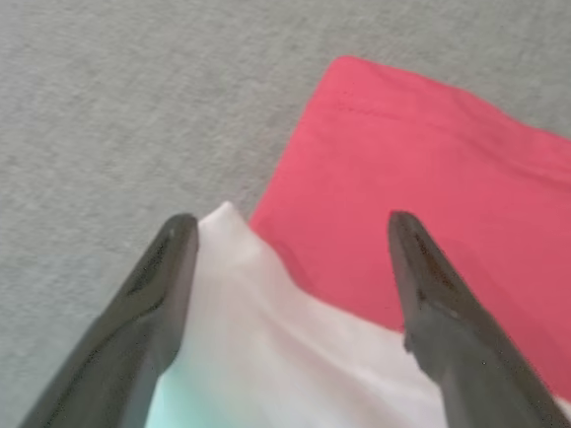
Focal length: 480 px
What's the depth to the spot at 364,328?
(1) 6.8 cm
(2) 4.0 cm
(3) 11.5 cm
(3) 11.5 cm
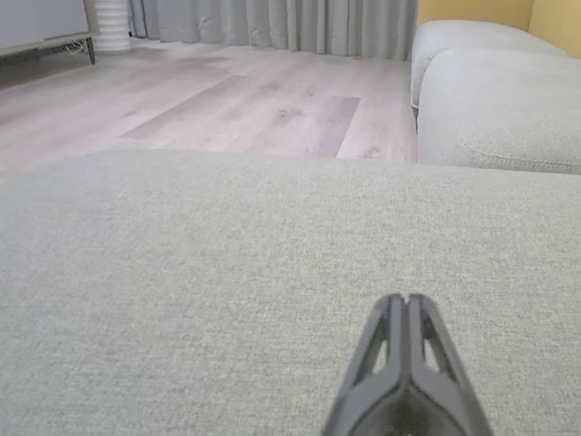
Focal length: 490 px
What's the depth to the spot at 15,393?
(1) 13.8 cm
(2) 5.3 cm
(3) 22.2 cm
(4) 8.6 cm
(3) 22.2 cm
